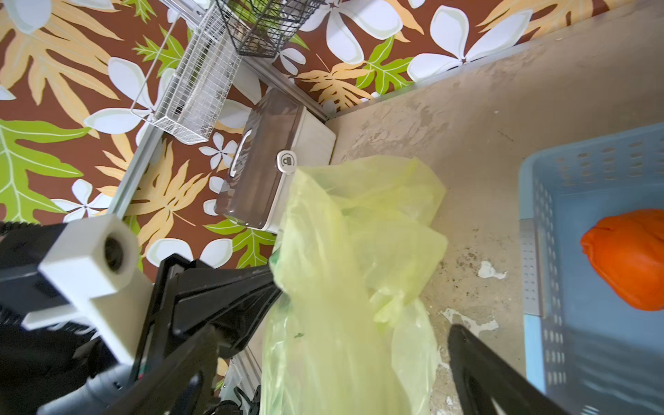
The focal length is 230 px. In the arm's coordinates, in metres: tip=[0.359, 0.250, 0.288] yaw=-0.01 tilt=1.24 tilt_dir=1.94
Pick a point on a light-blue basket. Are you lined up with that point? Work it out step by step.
Light-blue basket: at (593, 340)
Going straight down, the gripper lands at: (520, 368)
Gap right in the image ~ 0.067 m
Gap up in the image ~ 0.019 m
Image right, in the arm's axes = (cos(yaw), sin(yaw)) = (cos(-0.01), sin(-0.01)) = (1.000, -0.010)
Image up, in the arm's axes = (-sin(yaw), cos(yaw)) = (0.010, 1.000)
Move = gap right * image right + gap up * image up = 0.067 * (1.000, -0.010) + 0.019 * (0.010, 1.000) = (0.067, 0.018) m
Target = tip + move = (0.359, 0.250) + (0.067, 0.018) = (0.426, 0.268) m
Length of the move = sqrt(0.067**2 + 0.018**2) = 0.069 m
Lined up (within 0.02 m)? 0.069 >= 0.02, so no
